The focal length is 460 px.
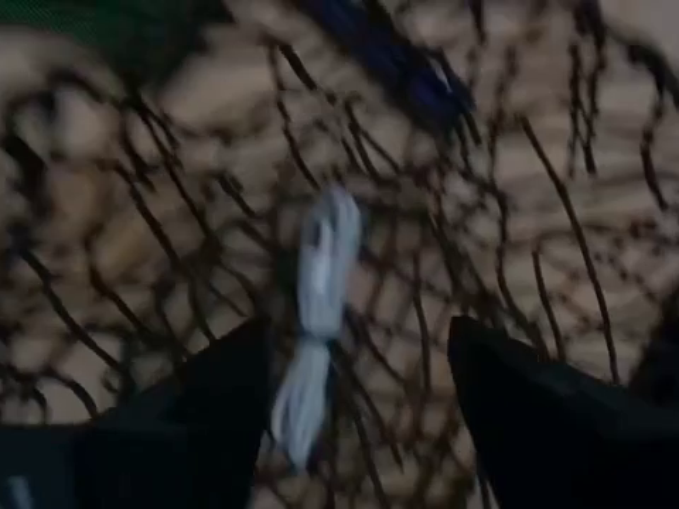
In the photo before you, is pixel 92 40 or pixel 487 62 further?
pixel 487 62

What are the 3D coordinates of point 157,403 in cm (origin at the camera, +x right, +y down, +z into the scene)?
(-2.5, 2.1, 6.2)

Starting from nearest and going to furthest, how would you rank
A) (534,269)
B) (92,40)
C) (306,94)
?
1. (92,40)
2. (306,94)
3. (534,269)

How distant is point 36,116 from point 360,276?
0.158m

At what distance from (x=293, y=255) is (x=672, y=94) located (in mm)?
285

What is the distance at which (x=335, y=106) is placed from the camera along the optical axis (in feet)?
0.745

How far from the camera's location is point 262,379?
0.307 ft

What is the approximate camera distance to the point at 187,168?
0.203 metres

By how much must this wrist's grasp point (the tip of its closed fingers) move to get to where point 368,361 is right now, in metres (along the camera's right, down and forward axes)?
(0.008, 0.035, 0.128)

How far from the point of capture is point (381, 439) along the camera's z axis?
9.54 inches

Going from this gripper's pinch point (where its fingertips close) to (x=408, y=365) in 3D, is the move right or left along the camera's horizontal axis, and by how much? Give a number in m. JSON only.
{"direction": "right", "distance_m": 0.030}

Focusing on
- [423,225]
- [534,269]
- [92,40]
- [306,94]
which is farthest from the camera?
[534,269]

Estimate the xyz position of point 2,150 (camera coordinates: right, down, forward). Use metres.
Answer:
(-0.135, -0.041, 0.177)

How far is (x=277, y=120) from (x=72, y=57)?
0.291ft

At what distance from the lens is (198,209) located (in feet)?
0.674

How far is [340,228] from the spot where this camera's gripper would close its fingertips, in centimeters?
9.7

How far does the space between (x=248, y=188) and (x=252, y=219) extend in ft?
0.048

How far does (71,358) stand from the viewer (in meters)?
0.190

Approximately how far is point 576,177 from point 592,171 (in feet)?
0.045

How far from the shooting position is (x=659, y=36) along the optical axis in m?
0.306

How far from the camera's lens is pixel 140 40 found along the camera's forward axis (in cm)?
19.3

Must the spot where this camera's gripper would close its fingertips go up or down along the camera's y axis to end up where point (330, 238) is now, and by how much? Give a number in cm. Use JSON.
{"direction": "up", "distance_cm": 2.7}

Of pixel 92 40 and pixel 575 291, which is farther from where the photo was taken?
pixel 575 291

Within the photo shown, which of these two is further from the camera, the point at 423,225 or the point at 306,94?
the point at 423,225

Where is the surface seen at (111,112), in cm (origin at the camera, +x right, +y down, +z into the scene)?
(-9.7, -6.0, 19.1)

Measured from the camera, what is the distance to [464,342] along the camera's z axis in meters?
0.095
